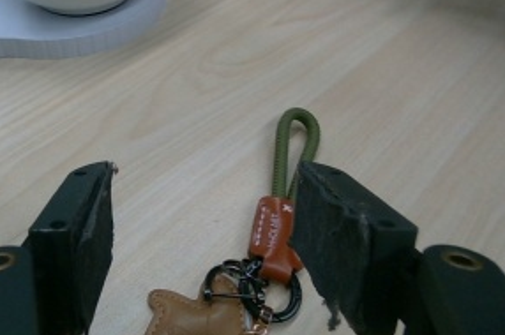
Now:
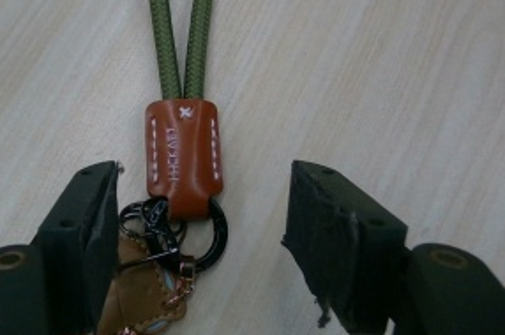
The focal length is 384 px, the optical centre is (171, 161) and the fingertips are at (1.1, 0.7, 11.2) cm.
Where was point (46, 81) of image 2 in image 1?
[193, 168]
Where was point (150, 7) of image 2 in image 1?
[275, 143]
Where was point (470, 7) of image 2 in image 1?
out of view
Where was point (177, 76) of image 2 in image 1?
[285, 187]
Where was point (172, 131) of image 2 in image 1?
[275, 216]
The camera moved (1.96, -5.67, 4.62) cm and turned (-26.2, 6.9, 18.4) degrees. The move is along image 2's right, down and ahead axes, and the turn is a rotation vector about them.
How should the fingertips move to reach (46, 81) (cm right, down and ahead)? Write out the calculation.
In image 1: (193, 168)
Lens distortion: small
Without the rotation = (193, 168) rotated by (26.2, -6.9, -18.4) degrees = (117, -17)
Shift in y = -17 - 81 = -98 px
Pixels from centre = -17 - 161 = -178 px
Depth = (focal length × move down - pixels from centre × move ahead) / shift = (384 × (-5.67) - (-178) × 4.62) / (-98) = (-2177.28 - (-822.36)) / (-98) = -1354.92 / (-98) = 13.8 cm
Right of the camera = (x - centre x) × depth / focal length = (46 - 171) × 13.8 / 384 = -4.5 cm
Down from the camera = (y - centre y) × depth / focal length = (81 - 161) × 13.8 / 384 = -2.9 cm
From the fingertips = (right, down, depth) - fingertips = (-4.5, -2.9, 13.8) - (1.1, 0.7, 11.2) = (-5.6, -3.6, 2.6) cm
Between the fingers? no
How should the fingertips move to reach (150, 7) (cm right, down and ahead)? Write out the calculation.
In image 1: (275, 143)
Lens distortion: small
Without the rotation = (275, 143) rotated by (26.2, -6.9, -18.4) degrees = (196, -76)
Shift in y = -76 - 7 = -83 px
Pixels from centre = -76 - 161 = -237 px
Depth = (focal length × move down - pixels from centre × move ahead) / shift = (384 × (-5.67) - (-237) × 4.62) / (-83) = (-2177.28 - (-1094.94)) / (-83) = -1082.34 / (-83) = 13.0 cm
Right of the camera = (x - centre x) × depth / focal length = (150 - 171) × 13.0 / 384 = -0.7 cm
Down from the camera = (y - centre y) × depth / focal length = (7 - 161) × 13.0 / 384 = -5.2 cm
From the fingertips = (right, down, depth) - fingertips = (-0.7, -5.2, 13.0) - (1.1, 0.7, 11.2) = (-1.8, -5.9, 1.8) cm
Between the fingers? no
